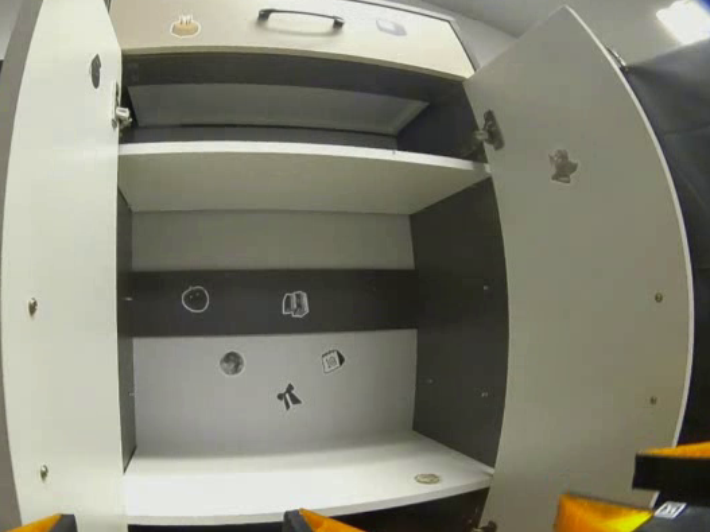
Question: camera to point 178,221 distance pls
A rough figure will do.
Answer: 0.68 m

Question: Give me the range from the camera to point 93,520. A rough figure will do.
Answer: 0.22 m

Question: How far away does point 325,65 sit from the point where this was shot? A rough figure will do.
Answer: 0.55 m

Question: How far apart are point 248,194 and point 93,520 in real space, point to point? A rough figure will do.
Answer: 0.54 m

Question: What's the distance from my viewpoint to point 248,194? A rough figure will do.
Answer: 0.64 m

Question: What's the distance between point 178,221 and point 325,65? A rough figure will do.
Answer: 0.38 m

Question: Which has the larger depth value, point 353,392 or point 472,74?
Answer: point 353,392

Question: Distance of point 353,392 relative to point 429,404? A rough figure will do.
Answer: 0.14 m

